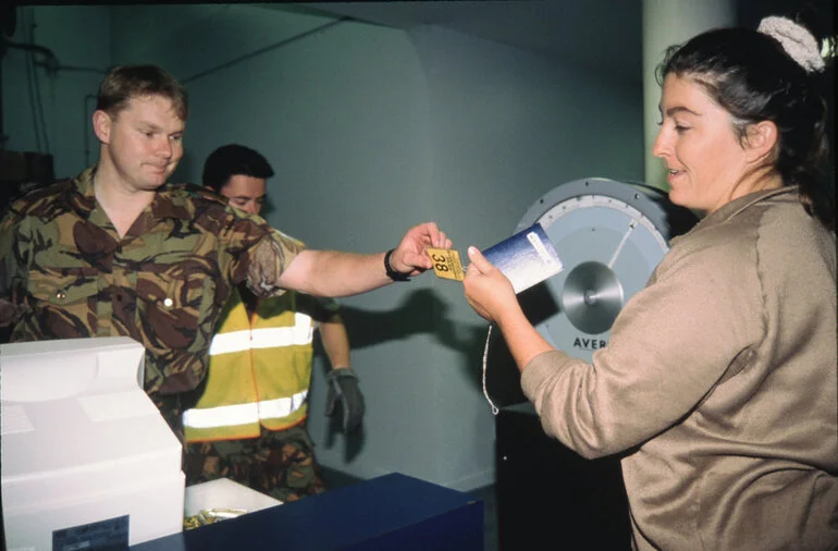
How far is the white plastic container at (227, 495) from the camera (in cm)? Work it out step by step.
Edges: (184, 507), (282, 502)
Physical span ≈ 19.7 cm
Apparent span = √((282 - 184)² + (507 - 502)²) = 98 px
Focal length ≈ 640 px
Distance = focal length · physical span / apparent span = 640 · 19.7 / 98 = 128.7 cm
